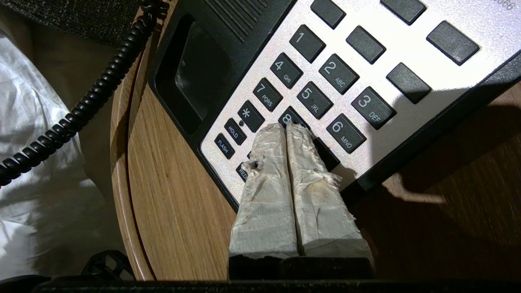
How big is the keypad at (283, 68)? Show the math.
Real size ≈ 1.5 cm
Edge pixels: (275, 59), (296, 81)
Size in the image = √((296 − 275)² + (81 − 59)²) = 30 px
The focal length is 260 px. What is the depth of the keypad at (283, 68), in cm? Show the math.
Distance = focal length × real size / size in the image = 260 × 1.5 / 30 = 13.0 cm
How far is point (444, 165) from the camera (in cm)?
13.0
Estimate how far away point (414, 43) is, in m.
0.094
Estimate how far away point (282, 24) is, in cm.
12.1
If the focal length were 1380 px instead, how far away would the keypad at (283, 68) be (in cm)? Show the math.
Distance = focal length × real size / size in the image = 1380 × 1.5 / 30 = 69.0 cm
